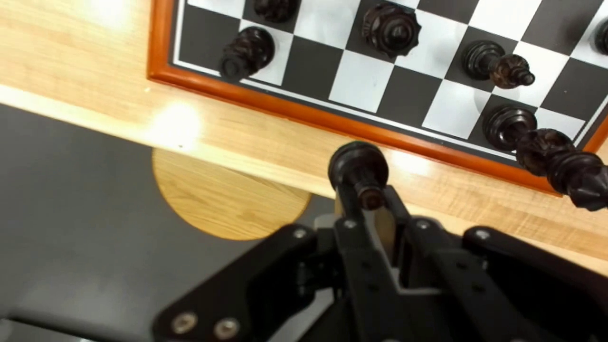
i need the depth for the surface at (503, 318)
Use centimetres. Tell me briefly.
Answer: About 7.5 centimeters.
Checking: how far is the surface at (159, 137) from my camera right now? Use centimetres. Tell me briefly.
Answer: Its depth is about 32.2 centimeters.
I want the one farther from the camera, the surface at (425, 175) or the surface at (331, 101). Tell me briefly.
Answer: The surface at (425, 175) is more distant.
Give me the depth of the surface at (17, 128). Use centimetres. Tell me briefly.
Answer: It's 147.0 centimeters away.
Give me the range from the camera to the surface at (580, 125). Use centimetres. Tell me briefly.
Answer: I'd say 27.4 centimeters.
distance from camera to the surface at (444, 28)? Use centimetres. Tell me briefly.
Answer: Looks like 24.9 centimeters.
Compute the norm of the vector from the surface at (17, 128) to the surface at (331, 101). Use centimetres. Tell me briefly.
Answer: Close to 171.9 centimeters.
